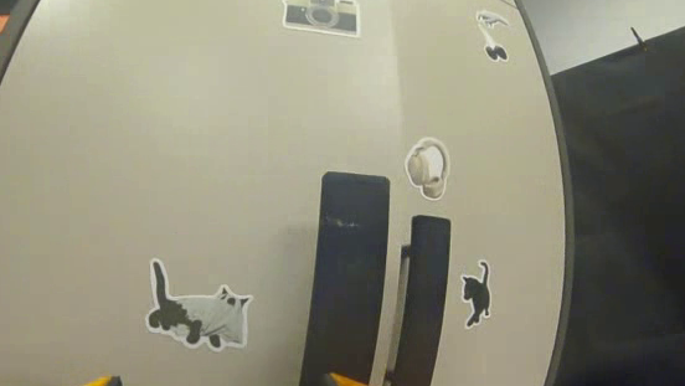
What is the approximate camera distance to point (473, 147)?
0.331 m

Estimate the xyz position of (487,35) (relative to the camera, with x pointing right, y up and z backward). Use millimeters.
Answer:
(174, 192, -393)

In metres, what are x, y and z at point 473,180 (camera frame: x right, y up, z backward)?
(0.111, 0.011, -0.322)

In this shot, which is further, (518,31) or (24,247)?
(518,31)

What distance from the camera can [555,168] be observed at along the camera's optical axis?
38.3 centimetres

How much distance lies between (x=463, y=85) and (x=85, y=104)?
313 mm

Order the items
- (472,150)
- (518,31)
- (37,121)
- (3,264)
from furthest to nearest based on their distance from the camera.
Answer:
(518,31)
(472,150)
(37,121)
(3,264)

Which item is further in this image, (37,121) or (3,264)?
(37,121)

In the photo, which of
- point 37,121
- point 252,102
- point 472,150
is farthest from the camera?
point 472,150

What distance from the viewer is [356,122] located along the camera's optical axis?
0.281 meters

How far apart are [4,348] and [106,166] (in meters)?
0.138

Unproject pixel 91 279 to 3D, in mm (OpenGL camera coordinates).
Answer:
(-132, -55, -178)

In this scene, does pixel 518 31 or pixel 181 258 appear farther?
pixel 518 31

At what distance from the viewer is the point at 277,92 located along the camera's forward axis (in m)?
0.259

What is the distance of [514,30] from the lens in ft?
1.388

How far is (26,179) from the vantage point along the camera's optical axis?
0.172 meters

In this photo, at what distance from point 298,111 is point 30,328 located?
22.9 cm

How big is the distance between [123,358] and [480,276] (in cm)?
26.7

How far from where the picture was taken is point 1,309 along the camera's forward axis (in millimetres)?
148

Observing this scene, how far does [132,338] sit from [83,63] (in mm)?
198

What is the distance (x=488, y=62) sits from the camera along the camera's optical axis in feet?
1.236

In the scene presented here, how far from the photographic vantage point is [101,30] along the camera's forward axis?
0.699ft

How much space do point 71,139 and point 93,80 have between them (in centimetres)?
4.9
